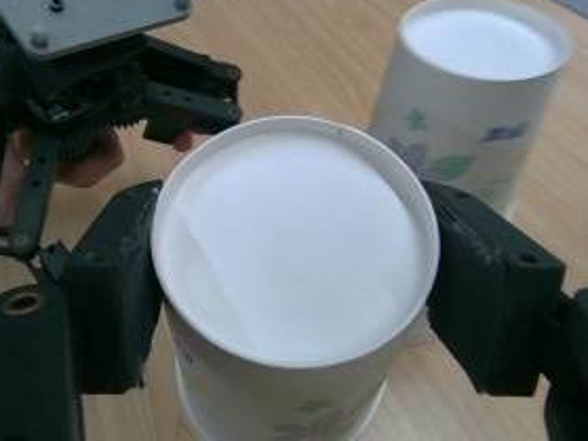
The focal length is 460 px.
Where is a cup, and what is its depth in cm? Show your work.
Location: (298, 283)
Opposite edges: (159, 278), (435, 278)
Span in pixels = 435 - 159 = 276 px
Actual span ~ 4.4 cm
Depth = focal length * actual span / span in pixels = 460 * 4.4 / 276 = 7.3 cm
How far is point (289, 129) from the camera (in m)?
0.09
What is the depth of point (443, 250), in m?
0.08
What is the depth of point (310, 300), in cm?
7.4
